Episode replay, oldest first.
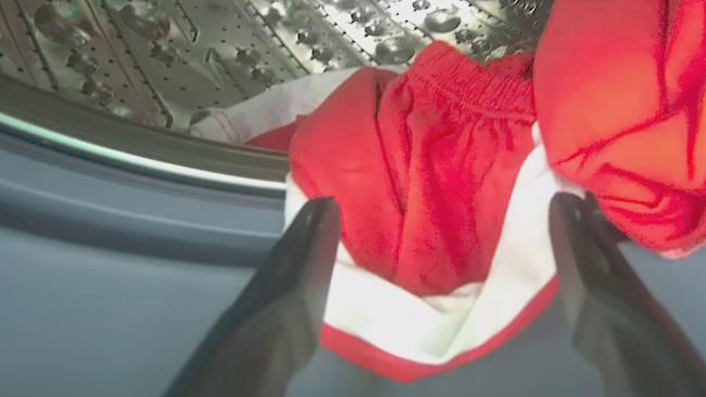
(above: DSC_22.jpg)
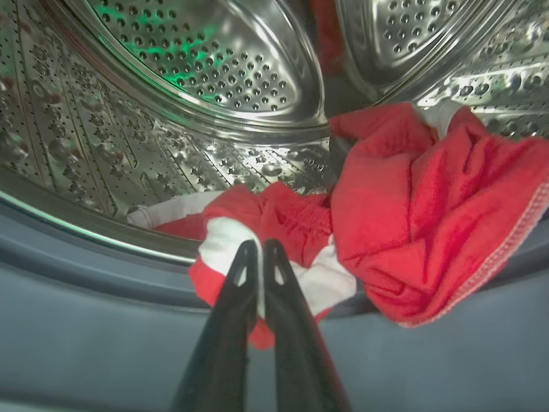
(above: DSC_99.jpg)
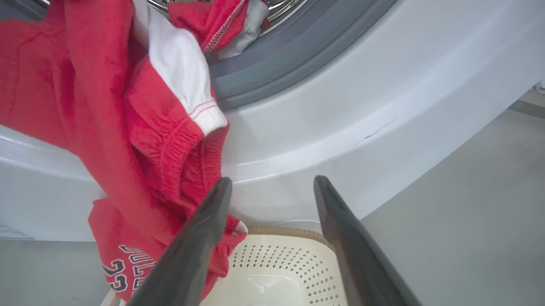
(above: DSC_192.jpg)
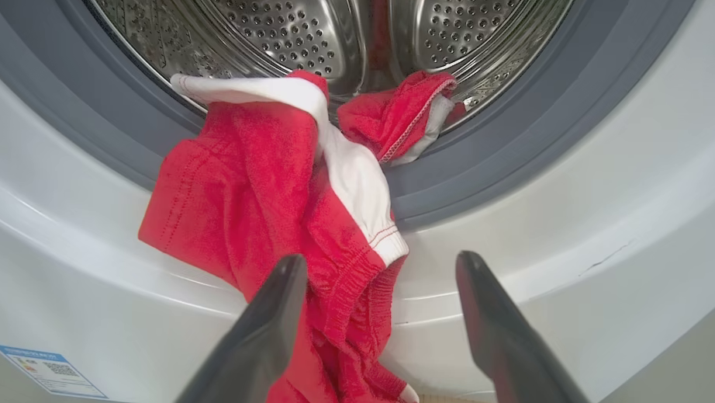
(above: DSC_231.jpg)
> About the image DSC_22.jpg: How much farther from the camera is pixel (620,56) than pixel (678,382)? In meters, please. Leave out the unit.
0.075
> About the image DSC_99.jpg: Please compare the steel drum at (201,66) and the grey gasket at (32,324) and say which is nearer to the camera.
grey gasket
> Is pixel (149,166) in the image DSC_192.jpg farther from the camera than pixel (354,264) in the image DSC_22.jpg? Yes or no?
no
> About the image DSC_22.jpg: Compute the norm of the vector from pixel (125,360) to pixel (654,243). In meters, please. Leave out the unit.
0.148
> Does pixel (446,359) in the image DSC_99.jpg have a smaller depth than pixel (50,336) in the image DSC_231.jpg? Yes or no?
yes
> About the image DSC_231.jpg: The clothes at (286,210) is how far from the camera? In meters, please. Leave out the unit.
0.196
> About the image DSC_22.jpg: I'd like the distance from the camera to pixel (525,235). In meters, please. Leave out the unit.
0.155
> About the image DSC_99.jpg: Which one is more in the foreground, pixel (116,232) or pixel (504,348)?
pixel (504,348)
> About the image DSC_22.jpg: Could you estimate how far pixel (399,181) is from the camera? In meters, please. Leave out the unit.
0.177
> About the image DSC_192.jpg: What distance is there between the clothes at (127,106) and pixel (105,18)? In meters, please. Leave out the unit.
0.047
